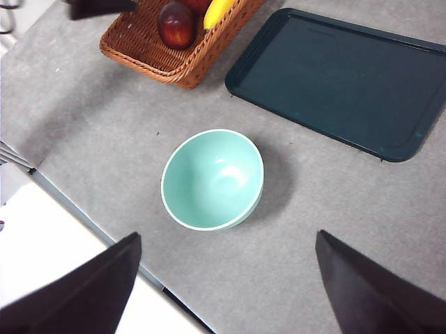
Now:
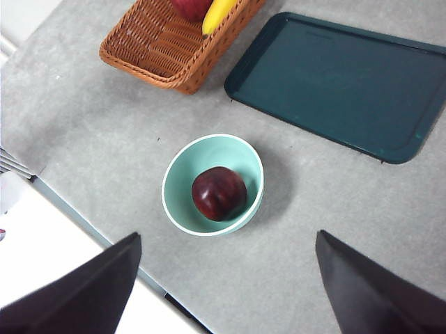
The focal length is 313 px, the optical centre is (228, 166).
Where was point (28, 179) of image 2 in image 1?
[28, 171]
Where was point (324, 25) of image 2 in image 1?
[326, 22]
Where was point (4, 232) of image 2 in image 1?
[3, 223]
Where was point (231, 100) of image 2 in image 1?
[232, 96]
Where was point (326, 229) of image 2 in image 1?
[325, 227]
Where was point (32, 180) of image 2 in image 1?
[31, 173]
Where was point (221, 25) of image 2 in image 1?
[222, 20]
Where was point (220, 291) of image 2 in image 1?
[218, 286]
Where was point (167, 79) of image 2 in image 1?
[167, 73]
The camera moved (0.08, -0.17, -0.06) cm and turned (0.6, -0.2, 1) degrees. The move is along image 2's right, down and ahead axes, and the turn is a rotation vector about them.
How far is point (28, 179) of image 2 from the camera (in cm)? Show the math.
Same point in image 1: (28, 171)
Lens distortion: small
With the camera's turn undone = (28, 171) rotated by (-0.6, 0.2, -1) degrees = (30, 178)
Parallax in x = 30 - 28 = 2 px, too small to triangulate
Depth ≈ 52.7 cm
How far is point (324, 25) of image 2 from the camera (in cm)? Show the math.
Same point in image 1: (326, 22)
Lens distortion: small
With the camera's turn undone = (326, 22) rotated by (-0.6, 0.2, -1) degrees = (324, 24)
Parallax in y = 24 - 25 = -1 px, too small to triangulate
Depth ≈ 44.7 cm
